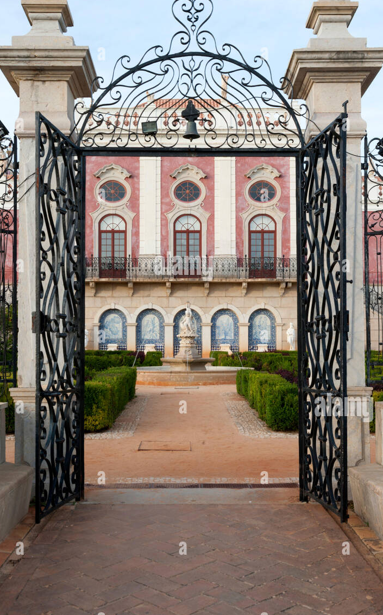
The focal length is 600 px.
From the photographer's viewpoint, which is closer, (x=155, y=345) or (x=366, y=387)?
(x=366, y=387)

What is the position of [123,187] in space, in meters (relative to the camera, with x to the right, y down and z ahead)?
(-2.82, -4.97, 24.67)

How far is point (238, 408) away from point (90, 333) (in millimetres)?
13267

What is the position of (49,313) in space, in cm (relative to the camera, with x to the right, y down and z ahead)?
(-108, 5, 453)

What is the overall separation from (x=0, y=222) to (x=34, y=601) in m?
3.29

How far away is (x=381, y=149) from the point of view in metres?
4.94

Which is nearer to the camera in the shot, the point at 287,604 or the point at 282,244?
the point at 287,604

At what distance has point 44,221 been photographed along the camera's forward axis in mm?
4715

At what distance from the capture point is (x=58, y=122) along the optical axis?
492cm

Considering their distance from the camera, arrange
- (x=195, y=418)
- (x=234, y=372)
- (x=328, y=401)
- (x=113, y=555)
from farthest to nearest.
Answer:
(x=234, y=372)
(x=195, y=418)
(x=328, y=401)
(x=113, y=555)

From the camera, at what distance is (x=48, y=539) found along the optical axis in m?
4.01

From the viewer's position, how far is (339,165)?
4601mm

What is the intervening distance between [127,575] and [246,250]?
21672mm

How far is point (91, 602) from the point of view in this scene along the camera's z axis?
305 centimetres

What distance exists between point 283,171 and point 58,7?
67.0 ft

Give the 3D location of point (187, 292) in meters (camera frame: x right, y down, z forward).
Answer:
(-0.17, -0.60, 23.87)

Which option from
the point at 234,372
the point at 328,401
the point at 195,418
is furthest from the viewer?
the point at 234,372

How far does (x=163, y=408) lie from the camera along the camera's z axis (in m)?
11.3

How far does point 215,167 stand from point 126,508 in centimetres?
2127

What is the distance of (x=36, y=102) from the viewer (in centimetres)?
494

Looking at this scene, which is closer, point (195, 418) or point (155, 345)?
point (195, 418)

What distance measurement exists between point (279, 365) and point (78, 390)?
11656 mm

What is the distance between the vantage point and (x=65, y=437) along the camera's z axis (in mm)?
5115
